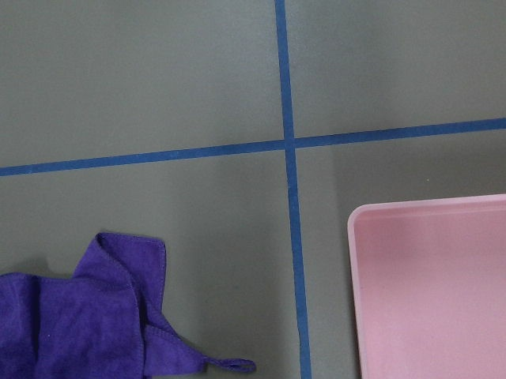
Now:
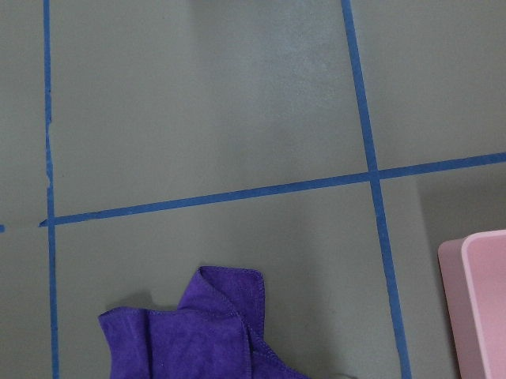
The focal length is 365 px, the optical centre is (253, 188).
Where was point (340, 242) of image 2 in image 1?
[249, 213]
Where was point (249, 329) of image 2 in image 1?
[146, 302]
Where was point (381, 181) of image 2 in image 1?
[296, 150]
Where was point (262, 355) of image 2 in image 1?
[157, 330]
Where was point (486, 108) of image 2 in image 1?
[412, 78]
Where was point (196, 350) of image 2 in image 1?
[85, 321]
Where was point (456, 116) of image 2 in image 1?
[380, 85]
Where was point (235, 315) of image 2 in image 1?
[129, 286]
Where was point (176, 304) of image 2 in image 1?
[72, 272]
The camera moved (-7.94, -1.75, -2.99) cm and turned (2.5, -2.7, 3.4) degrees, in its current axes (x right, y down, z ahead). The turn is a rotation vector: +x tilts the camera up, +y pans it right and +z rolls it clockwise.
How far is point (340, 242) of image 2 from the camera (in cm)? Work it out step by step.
In image 1: (249, 213)
Lens distortion: small
With the camera's turn undone = (249, 213) rotated by (-2.5, 2.7, -3.4) degrees = (268, 229)
Parallax in x = 268 − 340 = -72 px
Pixels from centre = 268 − 253 = 15 px
Depth = (focal length × move right − pixels from centre × move ahead) ÷ parallax = (365 × (-7.94) − 15 × (-2.99)) ÷ (-72) = (-2898.1 − (-44.85)) ÷ (-72) = -2853.25 ÷ (-72) = 39.6 cm
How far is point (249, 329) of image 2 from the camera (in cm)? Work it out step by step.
In image 1: (146, 302)
Lens distortion: small
With the camera's turn undone = (146, 302) rotated by (-2.5, 2.7, -3.4) degrees = (170, 324)
Parallax in x = 170 − 249 = -79 px
Pixels from centre = 170 − 253 = -83 px
Depth = (focal length × move right − pixels from centre × move ahead) ÷ parallax = (365 × (-7.94) − (-83) × (-2.99)) ÷ (-79) = (-2898.1 − 248.17) ÷ (-79) = -3146.27 ÷ (-79) = 39.8 cm
